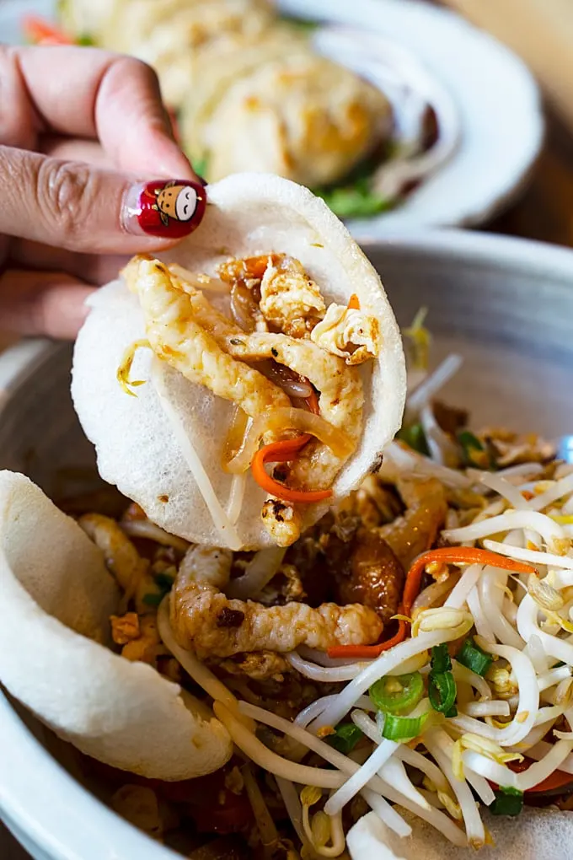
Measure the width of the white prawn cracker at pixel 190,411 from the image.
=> about 6.2 cm
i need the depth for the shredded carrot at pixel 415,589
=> about 25.2 cm
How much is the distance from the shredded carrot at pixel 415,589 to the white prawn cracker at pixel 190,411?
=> about 5.9 cm
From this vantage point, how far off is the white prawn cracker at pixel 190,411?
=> about 23.5 cm
